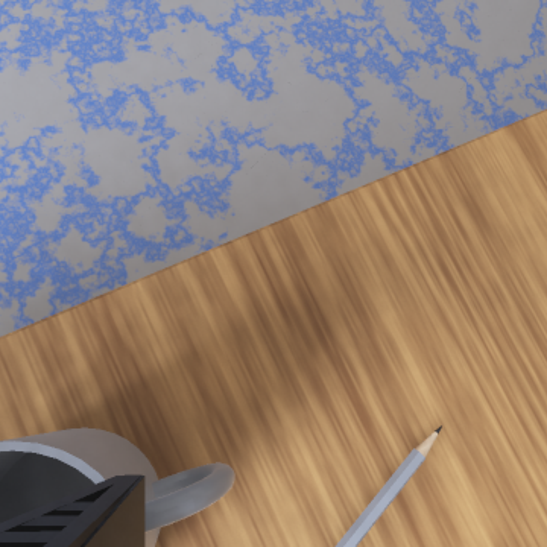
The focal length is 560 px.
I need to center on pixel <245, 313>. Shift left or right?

left

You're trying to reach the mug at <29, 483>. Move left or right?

left

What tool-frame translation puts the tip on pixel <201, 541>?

left: 6.9 cm; down: 9.0 cm; forward: 17.7 cm

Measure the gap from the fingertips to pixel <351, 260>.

~23.5 cm

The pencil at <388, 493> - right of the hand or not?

yes

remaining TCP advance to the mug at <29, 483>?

~16.4 cm

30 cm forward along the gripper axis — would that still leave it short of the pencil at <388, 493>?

no

